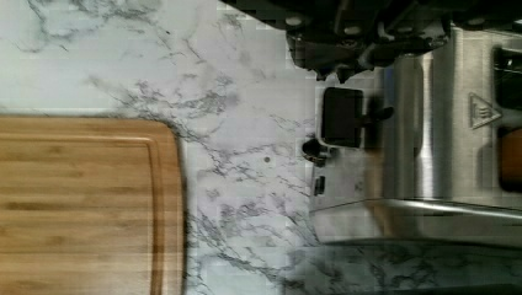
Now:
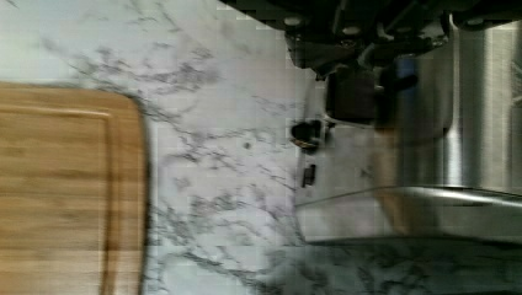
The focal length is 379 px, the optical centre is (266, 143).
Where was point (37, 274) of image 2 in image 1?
[99, 274]
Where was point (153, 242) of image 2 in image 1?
[191, 245]
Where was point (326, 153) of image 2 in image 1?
[331, 167]
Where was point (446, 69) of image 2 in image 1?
[418, 102]
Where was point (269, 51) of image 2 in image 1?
[283, 73]
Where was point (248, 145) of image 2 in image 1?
[267, 159]
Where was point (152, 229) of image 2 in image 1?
[190, 233]
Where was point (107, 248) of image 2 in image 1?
[155, 251]
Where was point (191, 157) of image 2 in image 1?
[219, 172]
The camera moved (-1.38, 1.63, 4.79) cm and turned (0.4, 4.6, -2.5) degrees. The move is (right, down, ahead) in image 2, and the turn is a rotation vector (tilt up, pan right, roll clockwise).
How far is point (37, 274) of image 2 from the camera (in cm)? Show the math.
Match in image 1: (99, 274)
Lens distortion: small
With the camera's turn undone = (99, 274) rotated by (-0.4, -4.6, 2.5) degrees = (55, 274)
Shift in x = 55 - 37 = 18 px
Pixels from centre = 55 - 266 = -211 px
Depth = (focal length × move right - pixels from centre × move ahead) / shift = (379 × (-1.38) - (-211) × 4.79) / 18 = (-523.02 - (-1010.69)) / 18 = 487.67 / 18 = 27.1 cm
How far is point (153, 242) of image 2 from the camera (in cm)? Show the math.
Match in image 1: (191, 245)
Lens distortion: small
With the camera's turn undone = (191, 245) rotated by (-0.4, -4.6, 2.5) degrees = (154, 246)
Shift in y = 246 - 242 = 4 px, too small to triangulate
Depth ≈ 30.3 cm
